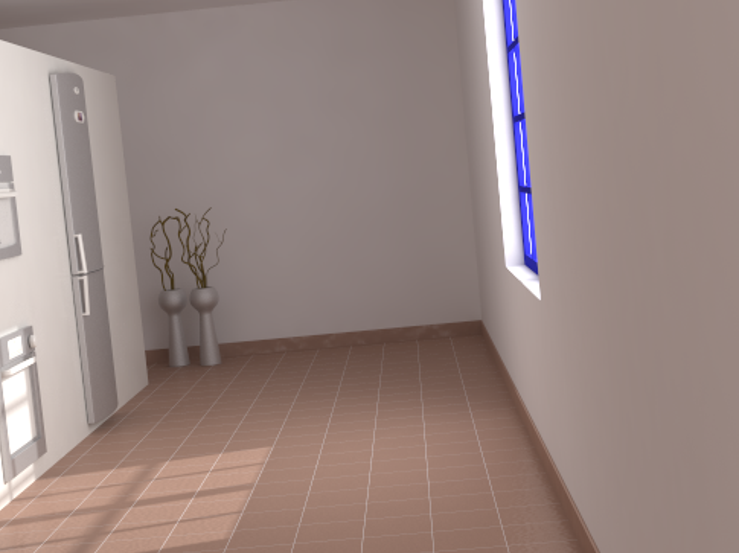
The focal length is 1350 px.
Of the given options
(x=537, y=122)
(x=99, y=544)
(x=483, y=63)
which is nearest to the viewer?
(x=537, y=122)

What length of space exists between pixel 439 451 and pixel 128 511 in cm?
139

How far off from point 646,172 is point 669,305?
10.8 inches

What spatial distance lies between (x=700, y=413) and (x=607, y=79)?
0.94 meters

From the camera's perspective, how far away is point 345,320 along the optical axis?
9.77 metres

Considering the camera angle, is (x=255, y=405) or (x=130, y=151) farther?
(x=130, y=151)

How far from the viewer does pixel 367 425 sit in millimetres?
6647

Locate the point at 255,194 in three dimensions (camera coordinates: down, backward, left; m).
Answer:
(-0.59, -9.72, 0.82)

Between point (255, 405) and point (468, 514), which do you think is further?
point (255, 405)

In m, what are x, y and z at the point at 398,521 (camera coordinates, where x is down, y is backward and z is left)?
(0.87, -4.80, -0.10)

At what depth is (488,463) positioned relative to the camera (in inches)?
219

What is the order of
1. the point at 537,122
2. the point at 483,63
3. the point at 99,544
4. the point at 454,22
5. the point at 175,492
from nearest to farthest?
the point at 537,122 → the point at 99,544 → the point at 175,492 → the point at 483,63 → the point at 454,22

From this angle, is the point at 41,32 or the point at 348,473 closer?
the point at 348,473

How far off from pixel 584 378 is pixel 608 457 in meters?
0.41

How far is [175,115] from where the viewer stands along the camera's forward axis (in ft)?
31.8

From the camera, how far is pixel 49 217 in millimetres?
6745

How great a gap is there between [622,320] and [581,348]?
2.74 ft

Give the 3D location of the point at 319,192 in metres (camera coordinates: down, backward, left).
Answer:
(-0.60, -9.70, 0.36)

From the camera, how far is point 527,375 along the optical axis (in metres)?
5.94

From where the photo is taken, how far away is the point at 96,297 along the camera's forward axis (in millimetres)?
7308

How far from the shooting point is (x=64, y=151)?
276 inches

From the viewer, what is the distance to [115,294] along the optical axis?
8052 millimetres

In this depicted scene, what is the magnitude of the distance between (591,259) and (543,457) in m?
2.07
